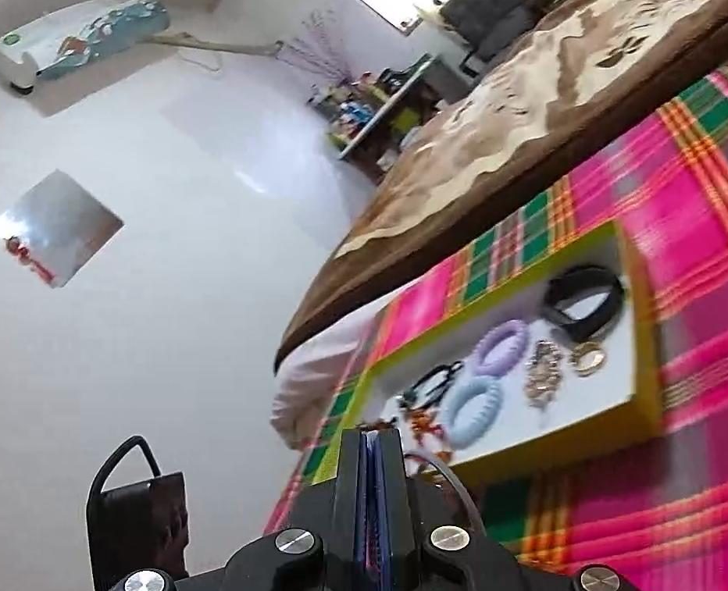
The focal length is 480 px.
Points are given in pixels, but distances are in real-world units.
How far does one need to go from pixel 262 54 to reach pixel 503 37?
5.049ft

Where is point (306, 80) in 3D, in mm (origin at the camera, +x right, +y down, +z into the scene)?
(-371, -1408, 2903)

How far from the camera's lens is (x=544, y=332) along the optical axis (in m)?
0.32

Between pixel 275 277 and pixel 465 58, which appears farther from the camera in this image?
pixel 465 58

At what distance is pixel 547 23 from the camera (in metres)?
1.52

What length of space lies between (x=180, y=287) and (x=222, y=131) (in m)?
0.97

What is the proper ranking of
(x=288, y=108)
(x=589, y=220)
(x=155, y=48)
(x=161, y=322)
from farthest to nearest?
(x=288, y=108) > (x=155, y=48) > (x=161, y=322) > (x=589, y=220)

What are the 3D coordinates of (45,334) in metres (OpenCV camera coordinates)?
(-1.041, 0.113, 1.322)

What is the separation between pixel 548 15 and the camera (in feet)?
5.31

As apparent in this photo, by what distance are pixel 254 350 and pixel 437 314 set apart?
141.9 centimetres

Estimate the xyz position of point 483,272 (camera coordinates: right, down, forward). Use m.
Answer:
(0.121, -0.025, 0.481)

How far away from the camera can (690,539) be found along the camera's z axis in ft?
0.45

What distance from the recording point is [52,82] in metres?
1.76

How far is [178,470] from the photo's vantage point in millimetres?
1412

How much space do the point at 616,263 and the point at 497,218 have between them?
382 mm

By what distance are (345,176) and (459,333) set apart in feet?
7.92

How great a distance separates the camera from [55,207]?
1.53m

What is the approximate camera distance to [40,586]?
0.95m

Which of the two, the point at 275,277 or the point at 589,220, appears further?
the point at 275,277

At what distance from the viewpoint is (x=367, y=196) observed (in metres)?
2.71

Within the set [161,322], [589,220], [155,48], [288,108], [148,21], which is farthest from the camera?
[288,108]

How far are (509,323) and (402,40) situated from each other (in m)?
2.72
